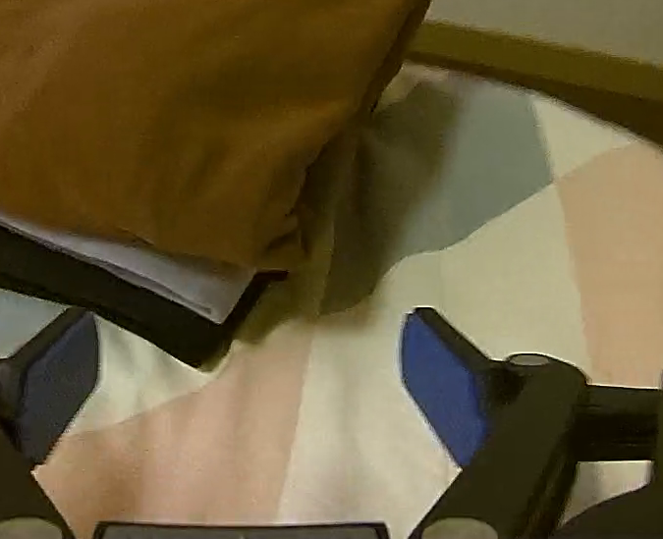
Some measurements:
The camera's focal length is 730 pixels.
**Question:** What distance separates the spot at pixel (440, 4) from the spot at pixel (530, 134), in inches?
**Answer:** 43.8

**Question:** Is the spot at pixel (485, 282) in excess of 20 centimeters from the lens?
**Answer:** Yes.

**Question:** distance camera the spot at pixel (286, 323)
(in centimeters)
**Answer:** 32.5

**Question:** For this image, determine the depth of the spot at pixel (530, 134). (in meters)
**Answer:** 0.380

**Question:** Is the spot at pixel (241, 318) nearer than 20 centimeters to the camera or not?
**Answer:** No.

